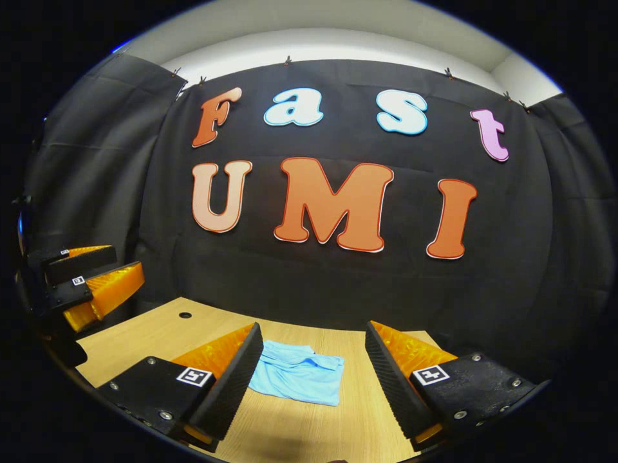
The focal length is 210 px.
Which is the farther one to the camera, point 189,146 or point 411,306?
point 189,146

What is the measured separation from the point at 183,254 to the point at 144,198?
0.884 ft

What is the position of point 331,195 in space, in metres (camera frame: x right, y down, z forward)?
(0.047, -0.085, 0.417)

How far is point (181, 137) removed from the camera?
20.74 inches

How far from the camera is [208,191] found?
48.6cm

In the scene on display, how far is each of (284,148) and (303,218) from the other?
0.189 m

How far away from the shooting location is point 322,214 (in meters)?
0.423

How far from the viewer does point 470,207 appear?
1.182 feet

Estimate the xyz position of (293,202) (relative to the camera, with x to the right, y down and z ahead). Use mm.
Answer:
(-33, -71, 433)

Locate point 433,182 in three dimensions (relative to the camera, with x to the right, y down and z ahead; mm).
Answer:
(269, -123, 377)

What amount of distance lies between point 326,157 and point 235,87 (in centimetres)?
43.3

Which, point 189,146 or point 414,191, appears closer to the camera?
point 414,191

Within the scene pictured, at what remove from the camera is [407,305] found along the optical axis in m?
0.422

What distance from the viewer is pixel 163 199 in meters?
0.526

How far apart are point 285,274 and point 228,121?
492 millimetres

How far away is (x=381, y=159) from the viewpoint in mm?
396

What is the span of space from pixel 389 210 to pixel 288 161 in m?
0.248

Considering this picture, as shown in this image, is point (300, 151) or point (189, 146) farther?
point (189, 146)

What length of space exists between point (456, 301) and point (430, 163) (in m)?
0.386

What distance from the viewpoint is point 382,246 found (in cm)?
40.8

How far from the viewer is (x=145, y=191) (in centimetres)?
51.1
